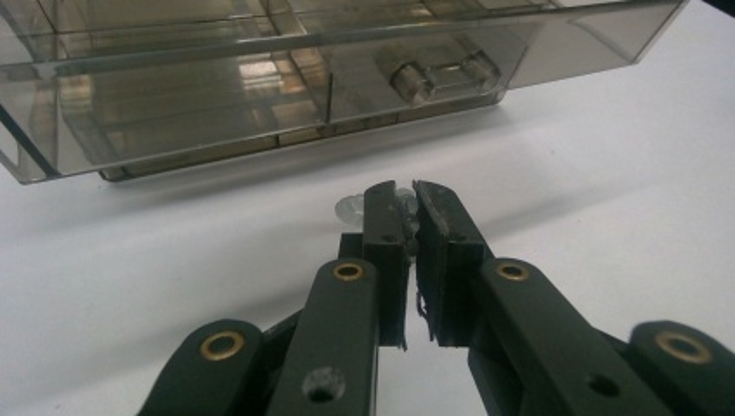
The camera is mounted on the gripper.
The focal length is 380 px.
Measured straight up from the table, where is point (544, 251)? 0.0 centimeters
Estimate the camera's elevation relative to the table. 14.6 centimeters
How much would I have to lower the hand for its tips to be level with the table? 5.4 centimeters
